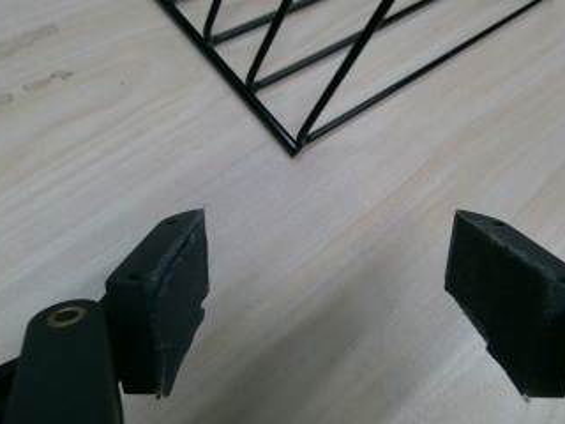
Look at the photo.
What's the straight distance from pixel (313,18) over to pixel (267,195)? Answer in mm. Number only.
99
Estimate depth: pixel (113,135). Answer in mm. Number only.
148
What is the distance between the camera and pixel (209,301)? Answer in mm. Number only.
127
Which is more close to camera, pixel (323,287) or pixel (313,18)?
pixel (323,287)
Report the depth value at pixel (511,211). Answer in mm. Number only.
153
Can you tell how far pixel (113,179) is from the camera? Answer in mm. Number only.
141
